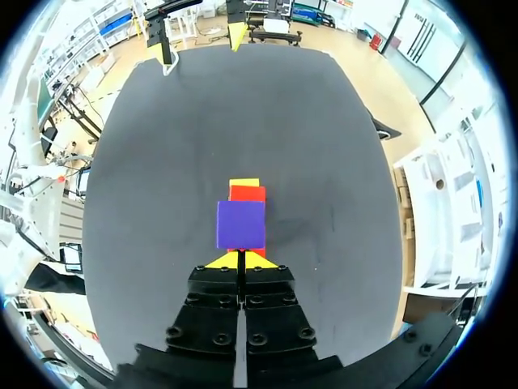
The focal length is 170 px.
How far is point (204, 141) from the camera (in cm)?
28.6
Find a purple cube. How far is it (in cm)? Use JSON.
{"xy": [239, 228], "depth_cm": 12.0}
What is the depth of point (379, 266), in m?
0.22
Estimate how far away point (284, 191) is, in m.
0.26
